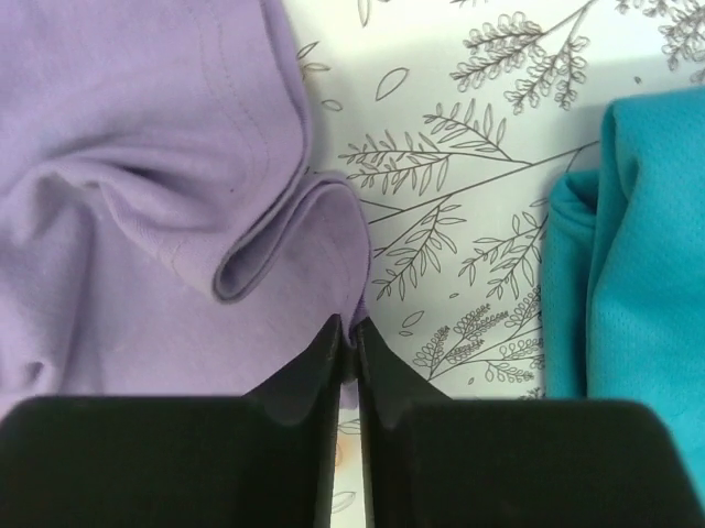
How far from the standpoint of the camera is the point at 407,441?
3.5cm

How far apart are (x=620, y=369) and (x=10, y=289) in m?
0.177

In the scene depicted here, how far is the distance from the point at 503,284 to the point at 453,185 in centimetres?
3.7

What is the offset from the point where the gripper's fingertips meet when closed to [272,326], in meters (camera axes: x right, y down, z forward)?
(-0.027, 0.001, 0.004)

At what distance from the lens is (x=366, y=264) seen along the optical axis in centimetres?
13.9

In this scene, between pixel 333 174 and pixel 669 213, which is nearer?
pixel 669 213

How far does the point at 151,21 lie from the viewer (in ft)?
0.395

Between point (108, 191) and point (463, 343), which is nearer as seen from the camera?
point (108, 191)

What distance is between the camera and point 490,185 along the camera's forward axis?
13.1 cm

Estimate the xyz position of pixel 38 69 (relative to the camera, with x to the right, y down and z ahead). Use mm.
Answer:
(-94, -59, 127)

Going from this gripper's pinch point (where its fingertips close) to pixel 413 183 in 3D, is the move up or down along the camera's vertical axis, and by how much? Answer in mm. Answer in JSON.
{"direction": "up", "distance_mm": 45}

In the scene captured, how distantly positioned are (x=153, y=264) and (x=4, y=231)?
42 mm

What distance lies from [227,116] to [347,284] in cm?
6.3

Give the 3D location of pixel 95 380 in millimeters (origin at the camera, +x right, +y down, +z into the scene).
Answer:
(-97, 42, 161)

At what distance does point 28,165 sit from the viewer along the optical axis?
13.1cm

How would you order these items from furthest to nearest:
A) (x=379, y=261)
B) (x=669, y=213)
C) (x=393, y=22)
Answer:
1. (x=379, y=261)
2. (x=393, y=22)
3. (x=669, y=213)

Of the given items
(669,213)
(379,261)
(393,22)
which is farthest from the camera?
(379,261)

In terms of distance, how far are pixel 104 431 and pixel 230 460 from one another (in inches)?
0.40

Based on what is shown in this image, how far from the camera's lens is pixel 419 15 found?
116 mm

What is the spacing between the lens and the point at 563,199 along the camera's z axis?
123 mm

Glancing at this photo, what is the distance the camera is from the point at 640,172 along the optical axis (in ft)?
0.305

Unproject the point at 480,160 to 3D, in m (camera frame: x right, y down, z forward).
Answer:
(0.038, -0.032, 0.128)

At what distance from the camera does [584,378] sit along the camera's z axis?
13.6 centimetres

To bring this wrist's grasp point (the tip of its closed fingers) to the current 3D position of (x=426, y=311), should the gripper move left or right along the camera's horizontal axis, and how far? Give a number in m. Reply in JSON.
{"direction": "right", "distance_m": 0.027}

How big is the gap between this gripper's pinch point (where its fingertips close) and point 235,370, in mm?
48

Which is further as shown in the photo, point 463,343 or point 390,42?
point 463,343

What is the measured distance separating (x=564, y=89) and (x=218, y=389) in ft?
0.501
